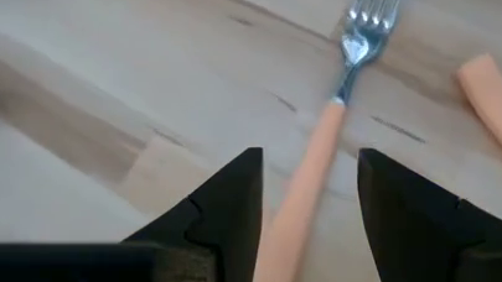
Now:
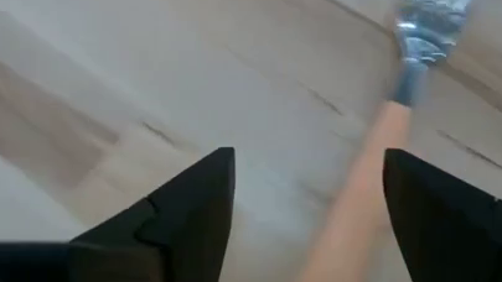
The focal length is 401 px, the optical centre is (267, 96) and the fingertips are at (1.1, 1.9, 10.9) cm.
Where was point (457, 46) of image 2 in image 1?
[388, 47]
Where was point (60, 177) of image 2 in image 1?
[109, 175]
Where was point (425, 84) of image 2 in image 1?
[362, 80]
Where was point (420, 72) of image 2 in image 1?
[358, 72]
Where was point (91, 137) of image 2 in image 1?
[128, 147]
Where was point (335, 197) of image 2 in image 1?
[292, 173]
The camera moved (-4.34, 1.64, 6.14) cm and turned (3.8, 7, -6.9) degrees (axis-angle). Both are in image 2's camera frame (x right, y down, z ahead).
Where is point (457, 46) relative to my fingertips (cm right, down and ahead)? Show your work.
In image 1: (388, 47)
Lens distortion: small
Without the rotation = (388, 47) rotated by (-3.8, -7, 6.9) degrees = (339, 86)
Shift in x = 339 - 457 = -118 px
Pixels from centre = 339 - 267 = 72 px
Depth = (focal length * move right - pixels from centre * move ahead) / shift = (401 * (-4.34) - 72 * 6.14) / (-118) = (-1740.34 - 442.08) / (-118) = -2182.42 / (-118) = 18.5 cm
Right of the camera = (x - centre x) * depth / focal length = (457 - 267) * 18.5 / 401 = 8.8 cm
Down from the camera = (y - centre y) * depth / focal length = (46 - 96) * 18.5 / 401 = -2.3 cm
From the fingertips = (right, down, depth) - fingertips = (8.8, -2.3, 18.5) - (1.1, 1.9, 10.9) = (7.7, -4.2, 7.6) cm
Between the fingers? no
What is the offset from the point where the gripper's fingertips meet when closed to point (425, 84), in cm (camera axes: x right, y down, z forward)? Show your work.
In image 1: (362, 80)
Lens distortion: small
Without the rotation = (362, 80) rotated by (-3.8, -7, 6.9) degrees = (311, 115)
Shift in x = 311 - 425 = -114 px
Pixels from centre = 311 - 267 = 44 px
Depth = (focal length * move right - pixels from centre * move ahead) / shift = (401 * (-4.34) - 44 * 6.14) / (-114) = (-1740.34 - 270.16) / (-114) = -2010.5 / (-114) = 17.6 cm
Right of the camera = (x - centre x) * depth / focal length = (425 - 267) * 17.6 / 401 = 6.9 cm
Down from the camera = (y - centre y) * depth / focal length = (84 - 96) * 17.6 / 401 = -0.5 cm
From the fingertips = (right, down, depth) - fingertips = (6.9, -0.5, 17.6) - (1.1, 1.9, 10.9) = (5.8, -2.4, 6.7) cm
Between the fingers? no
